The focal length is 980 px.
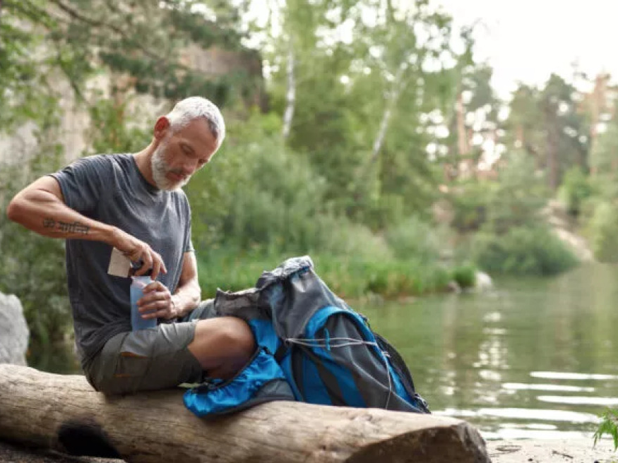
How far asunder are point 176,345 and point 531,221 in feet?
145

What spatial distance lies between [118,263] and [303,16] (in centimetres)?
2818

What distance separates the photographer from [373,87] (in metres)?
35.4

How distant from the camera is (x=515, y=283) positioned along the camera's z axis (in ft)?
106

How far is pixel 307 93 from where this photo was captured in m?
34.8

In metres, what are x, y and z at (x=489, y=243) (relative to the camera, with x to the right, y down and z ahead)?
(7.96, 0.54, 43.32)

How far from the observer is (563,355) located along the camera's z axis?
11402 millimetres

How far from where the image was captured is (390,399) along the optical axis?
12.5 feet

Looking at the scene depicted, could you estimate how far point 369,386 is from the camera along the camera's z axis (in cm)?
381

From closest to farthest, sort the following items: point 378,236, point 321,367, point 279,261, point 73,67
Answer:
point 321,367, point 73,67, point 279,261, point 378,236

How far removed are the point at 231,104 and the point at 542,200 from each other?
34442mm

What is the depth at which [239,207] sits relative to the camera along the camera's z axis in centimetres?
2424

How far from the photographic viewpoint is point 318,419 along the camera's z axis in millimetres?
3531

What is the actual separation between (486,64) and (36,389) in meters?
31.2

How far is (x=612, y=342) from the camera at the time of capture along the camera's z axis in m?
12.6

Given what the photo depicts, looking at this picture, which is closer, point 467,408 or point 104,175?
point 104,175

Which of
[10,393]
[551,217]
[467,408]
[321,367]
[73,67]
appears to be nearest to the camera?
[321,367]

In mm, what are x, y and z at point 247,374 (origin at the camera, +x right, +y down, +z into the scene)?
(-243, 566, 3857)

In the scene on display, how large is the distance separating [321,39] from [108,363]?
30.7 m

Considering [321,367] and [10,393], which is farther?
[10,393]

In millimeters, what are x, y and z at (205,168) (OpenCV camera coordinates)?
(-1568, -955, 14713)

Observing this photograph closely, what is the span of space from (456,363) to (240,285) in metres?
7.00

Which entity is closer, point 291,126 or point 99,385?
point 99,385
